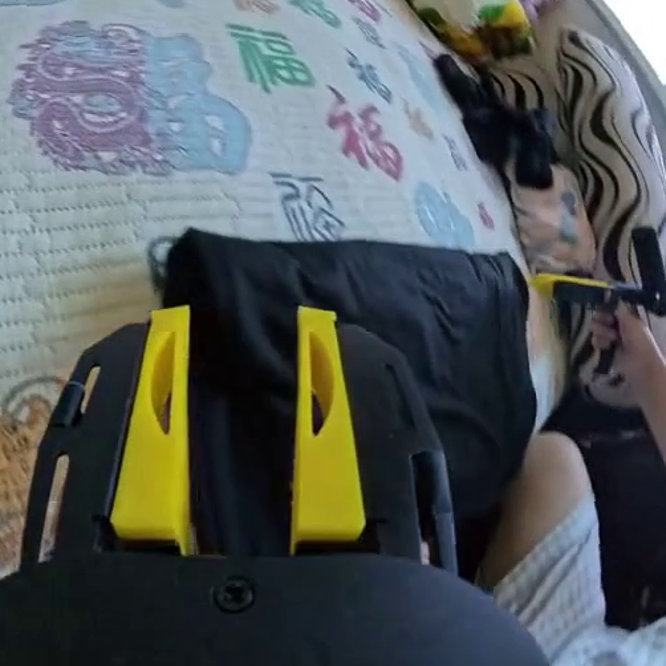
<question>Please tell me the depth of the point at 475,60 as seen from the camera.</question>
<answer>Roughly 110.3 cm from the viewpoint.</answer>
<question>Please tell me the depth of the point at 0,234 as seen from the camera.</question>
<answer>Roughly 16.8 cm from the viewpoint.</answer>
<question>Please tell me the depth of the point at 333,536 as seen from the camera.</question>
<answer>Roughly 6.6 cm from the viewpoint.</answer>
